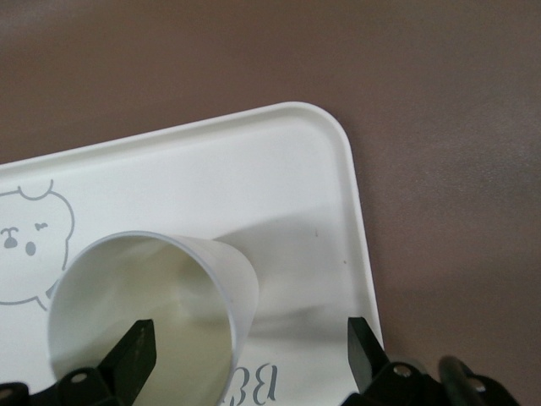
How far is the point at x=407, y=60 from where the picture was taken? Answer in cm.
18.6 centimetres
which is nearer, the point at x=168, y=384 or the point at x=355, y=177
the point at x=168, y=384
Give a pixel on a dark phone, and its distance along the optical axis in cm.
not in this picture
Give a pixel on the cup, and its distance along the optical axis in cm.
x=153, y=304, 18.1 centimetres
